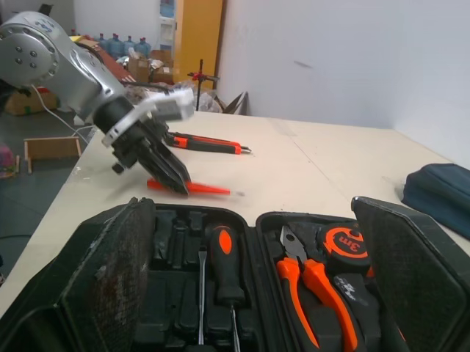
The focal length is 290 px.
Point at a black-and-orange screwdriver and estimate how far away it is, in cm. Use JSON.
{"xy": [224, 243], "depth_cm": 26.7}
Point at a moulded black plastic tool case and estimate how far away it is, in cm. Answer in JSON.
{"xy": [118, 291], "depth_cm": 6.6}
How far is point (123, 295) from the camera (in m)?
0.068
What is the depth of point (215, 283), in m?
0.236
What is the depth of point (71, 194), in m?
0.336
